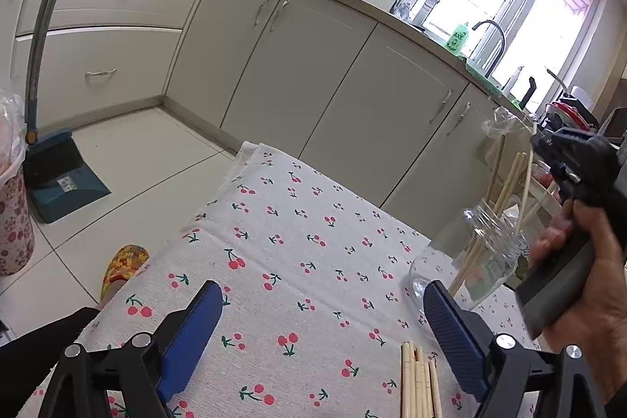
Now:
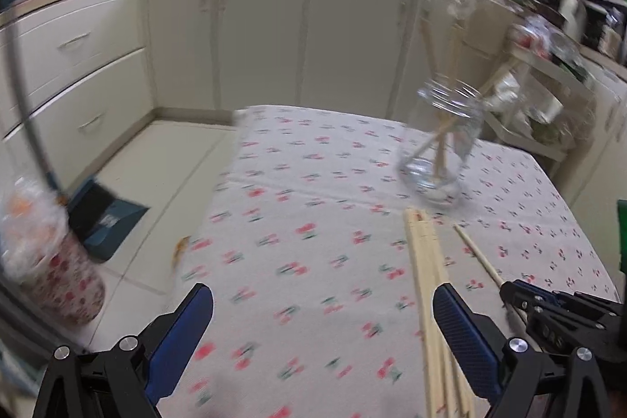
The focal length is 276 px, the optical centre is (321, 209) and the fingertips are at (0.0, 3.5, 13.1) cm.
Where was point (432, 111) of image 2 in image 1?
[465, 235]
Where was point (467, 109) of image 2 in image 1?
[503, 247]
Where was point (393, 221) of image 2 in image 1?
[388, 355]
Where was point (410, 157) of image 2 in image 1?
[416, 275]
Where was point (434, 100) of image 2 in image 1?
[477, 225]
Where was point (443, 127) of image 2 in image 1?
[470, 257]
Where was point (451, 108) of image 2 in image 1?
[488, 240]
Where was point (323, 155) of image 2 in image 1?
[325, 240]
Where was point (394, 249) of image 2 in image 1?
[383, 391]
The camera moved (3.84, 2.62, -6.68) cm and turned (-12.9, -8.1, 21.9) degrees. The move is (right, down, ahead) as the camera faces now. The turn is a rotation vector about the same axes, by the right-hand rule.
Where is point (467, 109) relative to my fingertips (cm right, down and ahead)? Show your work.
Match in image 1: (503, 247)
Lens distortion: too large to triangulate
Depth ≈ 23.6 cm
Right of the camera ≈ 14.7 cm
Down from the camera ≈ -10.0 cm
Offset = (right, down, depth) - fingertips = (14.7, -10.0, 23.6) - (0.0, 3.5, 13.1) = (14.7, -13.5, 10.5) cm
Is that point where the fingertips would close? no
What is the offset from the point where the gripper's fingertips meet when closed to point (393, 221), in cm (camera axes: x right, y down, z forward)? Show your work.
Match in image 1: (388, 355)
Lens distortion: too large to triangulate
Depth ≈ 26.0 cm
Right of the camera ≈ 7.0 cm
Down from the camera ≈ 1.2 cm
Offset = (right, down, depth) - fingertips = (7.0, 1.2, 26.0) - (0.0, 3.5, 13.1) = (7.0, -2.3, 12.9) cm
Is that point where the fingertips would close? no
